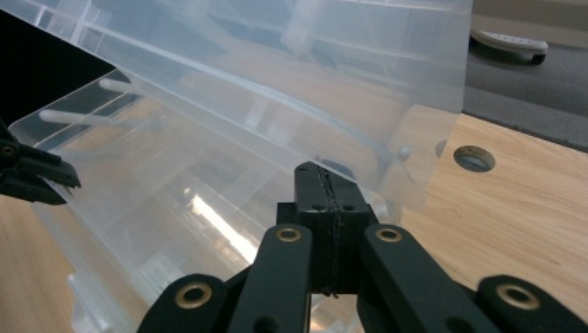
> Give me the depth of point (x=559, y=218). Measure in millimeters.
328
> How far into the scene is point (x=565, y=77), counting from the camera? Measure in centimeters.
147.0
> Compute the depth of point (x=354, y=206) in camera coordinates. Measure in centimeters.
8.5
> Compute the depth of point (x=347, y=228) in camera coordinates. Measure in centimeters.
8.2
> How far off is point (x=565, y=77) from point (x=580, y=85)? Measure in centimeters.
7.9
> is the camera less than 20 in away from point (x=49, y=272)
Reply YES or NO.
YES
